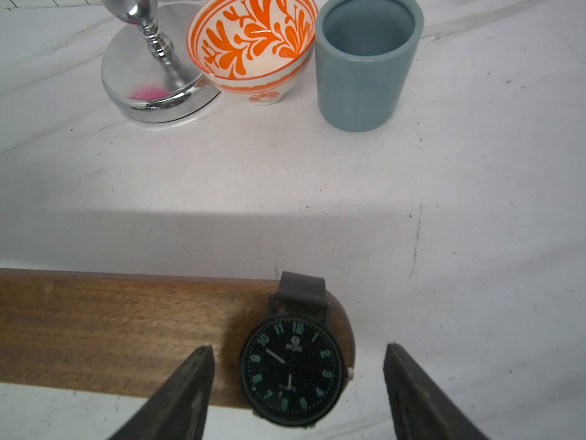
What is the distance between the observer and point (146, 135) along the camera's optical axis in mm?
275

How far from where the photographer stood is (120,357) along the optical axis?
11.1 centimetres

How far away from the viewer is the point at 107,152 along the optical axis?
275mm

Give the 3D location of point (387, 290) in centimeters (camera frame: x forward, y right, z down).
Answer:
(17.9, 6.9, 4.8)

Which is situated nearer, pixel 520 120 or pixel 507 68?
pixel 520 120

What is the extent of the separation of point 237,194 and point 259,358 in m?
0.155

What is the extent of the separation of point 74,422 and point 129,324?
0.468ft

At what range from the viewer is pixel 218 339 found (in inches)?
4.10

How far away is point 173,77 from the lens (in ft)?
0.881

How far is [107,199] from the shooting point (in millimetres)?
251

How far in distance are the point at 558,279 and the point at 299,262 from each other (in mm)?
179

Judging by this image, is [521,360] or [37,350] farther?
[521,360]

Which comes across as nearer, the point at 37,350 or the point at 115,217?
the point at 37,350

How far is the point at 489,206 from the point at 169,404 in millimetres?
230

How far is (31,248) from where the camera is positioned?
24.3 centimetres

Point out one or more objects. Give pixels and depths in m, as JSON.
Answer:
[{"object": "black watch", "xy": [292, 367], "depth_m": 0.095}]

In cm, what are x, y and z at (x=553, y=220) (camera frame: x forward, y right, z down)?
(17.8, 19.2, 0.0)

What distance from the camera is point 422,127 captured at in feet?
0.733
